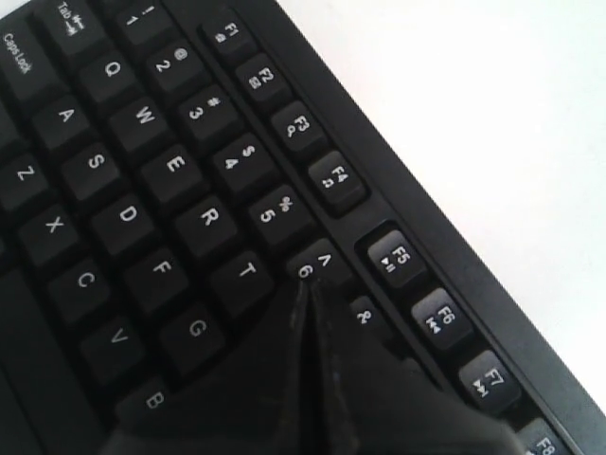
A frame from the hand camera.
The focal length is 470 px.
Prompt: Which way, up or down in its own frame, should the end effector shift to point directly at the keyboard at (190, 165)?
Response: up

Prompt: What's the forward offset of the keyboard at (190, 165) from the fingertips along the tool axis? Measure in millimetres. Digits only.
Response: 32

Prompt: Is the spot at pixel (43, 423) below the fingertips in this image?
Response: yes

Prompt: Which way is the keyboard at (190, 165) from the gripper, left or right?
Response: left

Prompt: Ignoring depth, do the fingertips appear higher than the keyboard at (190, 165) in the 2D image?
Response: no

